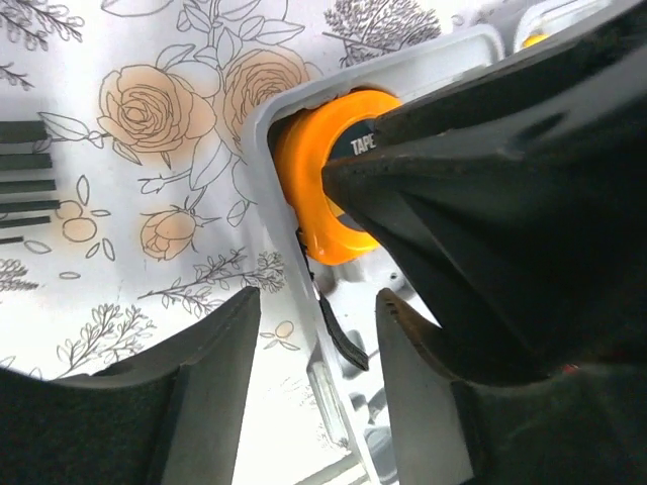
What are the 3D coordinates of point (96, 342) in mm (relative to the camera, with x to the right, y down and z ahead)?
(-76, 31, 130)

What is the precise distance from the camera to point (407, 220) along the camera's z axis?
0.326ft

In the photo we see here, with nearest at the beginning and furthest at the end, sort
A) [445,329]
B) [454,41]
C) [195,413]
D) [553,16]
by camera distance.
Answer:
[195,413], [445,329], [454,41], [553,16]

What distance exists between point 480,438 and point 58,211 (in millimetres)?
123

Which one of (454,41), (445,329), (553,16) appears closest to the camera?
(445,329)

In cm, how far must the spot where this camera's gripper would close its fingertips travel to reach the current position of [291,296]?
2.1

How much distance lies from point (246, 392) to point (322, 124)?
0.089 m

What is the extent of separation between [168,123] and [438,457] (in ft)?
0.386

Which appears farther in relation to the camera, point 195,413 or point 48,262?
point 48,262

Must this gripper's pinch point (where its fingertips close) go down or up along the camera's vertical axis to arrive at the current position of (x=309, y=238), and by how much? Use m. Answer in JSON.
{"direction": "up", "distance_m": 0.022}

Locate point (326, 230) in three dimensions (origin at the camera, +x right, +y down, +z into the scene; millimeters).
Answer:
(0, -6, 136)

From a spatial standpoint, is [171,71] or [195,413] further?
[171,71]

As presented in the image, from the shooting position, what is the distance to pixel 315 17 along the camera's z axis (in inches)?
5.56

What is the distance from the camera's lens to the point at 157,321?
139 millimetres

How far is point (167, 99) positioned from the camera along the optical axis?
0.122 meters

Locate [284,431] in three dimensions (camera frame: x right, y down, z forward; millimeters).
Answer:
(-20, 87, 185)

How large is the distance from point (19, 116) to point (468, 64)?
157 mm

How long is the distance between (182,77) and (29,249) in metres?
0.069

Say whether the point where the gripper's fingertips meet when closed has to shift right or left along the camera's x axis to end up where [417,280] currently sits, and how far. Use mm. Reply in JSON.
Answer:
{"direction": "right", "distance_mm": 29}

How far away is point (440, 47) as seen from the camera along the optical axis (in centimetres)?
14.8

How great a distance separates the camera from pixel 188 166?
131 millimetres

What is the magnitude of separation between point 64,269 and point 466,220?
116mm

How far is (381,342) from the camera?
133 millimetres

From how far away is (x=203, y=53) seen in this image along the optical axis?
0.408 ft

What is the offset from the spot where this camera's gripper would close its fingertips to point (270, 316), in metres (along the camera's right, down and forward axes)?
(-0.019, 0.010, 0.015)

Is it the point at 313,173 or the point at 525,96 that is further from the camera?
the point at 313,173

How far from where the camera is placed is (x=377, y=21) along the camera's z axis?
15.5cm
